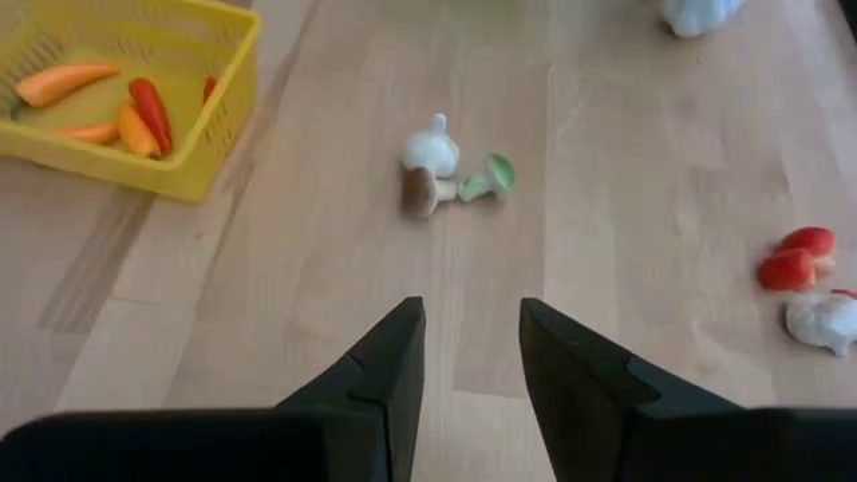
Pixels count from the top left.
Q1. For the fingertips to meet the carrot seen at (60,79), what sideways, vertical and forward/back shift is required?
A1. To touch the carrot seen at (60,79), the robot must shift its gripper 0.237 m left, 0.057 m up and 0.185 m forward.

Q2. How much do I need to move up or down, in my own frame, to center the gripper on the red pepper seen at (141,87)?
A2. Viewed through the wrist-mounted camera, the red pepper seen at (141,87) is displaced vertically from the gripper's boresight by 0.053 m up.

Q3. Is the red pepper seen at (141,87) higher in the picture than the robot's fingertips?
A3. Yes.

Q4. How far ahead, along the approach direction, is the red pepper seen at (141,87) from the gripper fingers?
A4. The approach-axis offset between the TCP and the red pepper seen at (141,87) is 0.184 m.

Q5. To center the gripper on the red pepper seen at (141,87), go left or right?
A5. The red pepper seen at (141,87) lies to the gripper's left.

